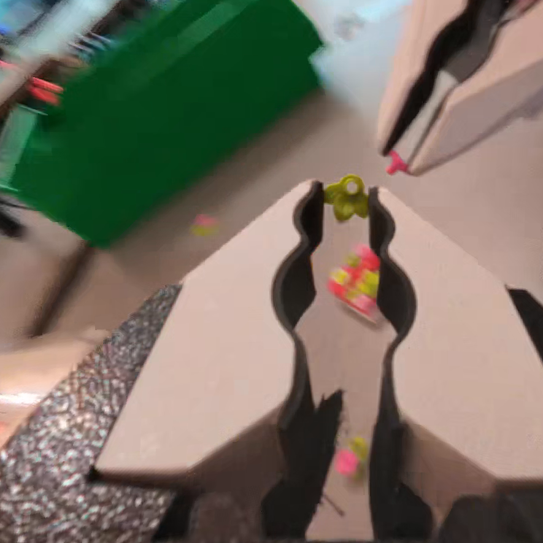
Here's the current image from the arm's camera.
Pick the nearer of the surface at (x=405, y=232) and the surface at (x=46, y=54).
Answer: The surface at (x=405, y=232)
Please tell me whether the surface at (x=140, y=405) or the surface at (x=321, y=371) is farther from the camera.
Answer: The surface at (x=321, y=371)
Find the difference in distance from the camera, the surface at (x=116, y=64) versus the surface at (x=181, y=385).
Answer: About 19.3 in
